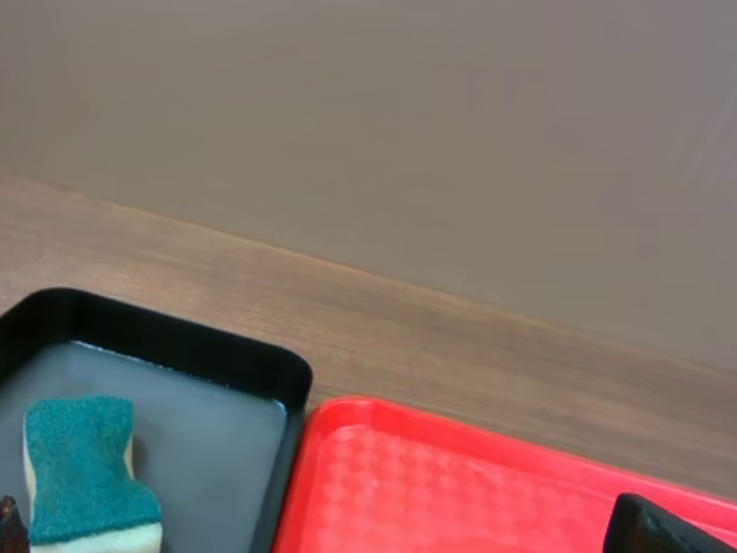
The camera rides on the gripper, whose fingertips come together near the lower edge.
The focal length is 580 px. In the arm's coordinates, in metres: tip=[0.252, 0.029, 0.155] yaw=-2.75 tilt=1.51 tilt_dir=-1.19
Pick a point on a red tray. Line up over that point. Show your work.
Red tray: pixel (438, 546)
Spot straight below the gripper: below the image
Error right in the image ~ 0.110 m
Error up in the image ~ 0.148 m
Image right, in the arm's axes = (cos(yaw), sin(yaw)) = (cos(-2.75), sin(-2.75)) = (-0.924, -0.382)
Image up, in the arm's axes = (-sin(yaw), cos(yaw)) = (0.382, -0.924)
Move = error right * image right + error up * image up = 0.110 * (-0.924, -0.382) + 0.148 * (0.382, -0.924) = (-0.045, -0.179) m
Target = tip + move = (0.252, 0.029) + (-0.045, -0.179) = (0.207, -0.150) m
Length of the move = sqrt((-0.045)**2 + (-0.179)**2) = 0.185 m
Lined up already (within 0.02 m)? 0.185 >= 0.02, so no
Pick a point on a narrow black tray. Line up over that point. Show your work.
Narrow black tray: pixel (74, 345)
Spot straight below the gripper: below the image
Error right in the image ~ -0.128 m
Error up in the image ~ 0.263 m
Image right, in the arm's axes = (cos(yaw), sin(yaw)) = (cos(-2.75), sin(-2.75)) = (-0.924, -0.382)
Image up, in the arm's axes = (-sin(yaw), cos(yaw)) = (0.382, -0.924)
Move = error right * image right + error up * image up = -0.128 * (-0.924, -0.382) + 0.263 * (0.382, -0.924) = (0.219, -0.194) m
Target = tip + move = (0.252, 0.029) + (0.219, -0.194) = (0.471, -0.165) m
Length of the move = sqrt(0.219**2 + (-0.194)**2) = 0.293 m
Lined up already (within 0.02 m)? 0.293 >= 0.02, so no
